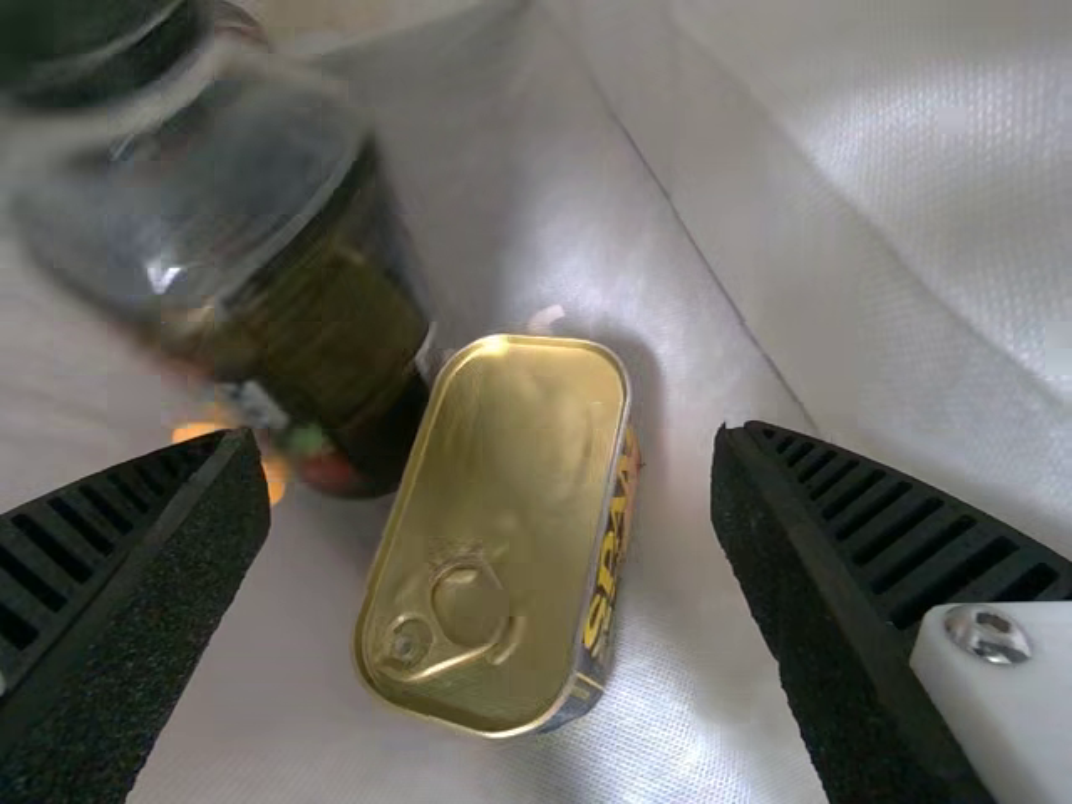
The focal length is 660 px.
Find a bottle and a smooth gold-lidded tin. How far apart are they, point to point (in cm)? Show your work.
Bottle: pixel (195, 180), depth: about 11.6 cm
Smooth gold-lidded tin: pixel (481, 635), depth: about 15.3 cm
Offset in the image plane: about 10.6 cm
Depth offset = 15.3 - 11.6 = 3.7 cm
Total distance = sqrt(offset in the image plane^2 + depth offset^2) = sqrt(10.6^2 + 3.7^2) = 11.2 cm
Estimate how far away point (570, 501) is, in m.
0.17
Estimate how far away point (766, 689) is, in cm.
18.2
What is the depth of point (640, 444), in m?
0.22
